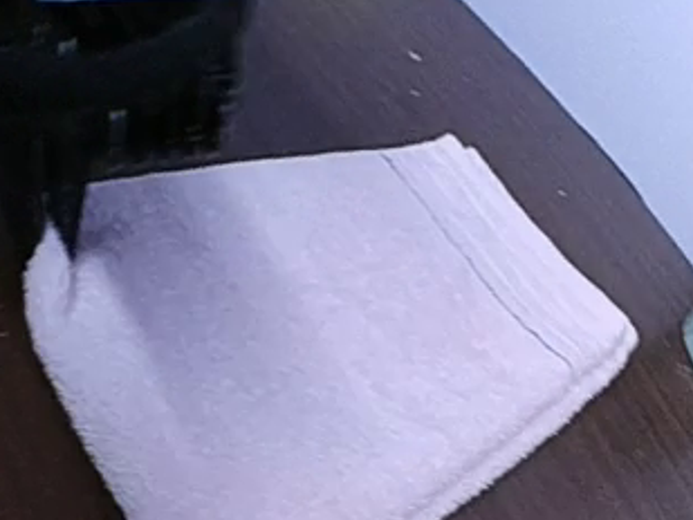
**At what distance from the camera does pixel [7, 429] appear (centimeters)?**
Maybe 19.6cm.

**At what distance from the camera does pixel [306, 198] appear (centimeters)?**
Maybe 33.8cm.

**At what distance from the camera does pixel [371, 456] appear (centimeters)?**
Maybe 25.9cm.

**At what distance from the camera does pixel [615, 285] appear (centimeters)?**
Maybe 47.0cm.

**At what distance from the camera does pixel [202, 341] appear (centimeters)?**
Maybe 25.4cm.

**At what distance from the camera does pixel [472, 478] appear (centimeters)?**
Maybe 28.0cm.

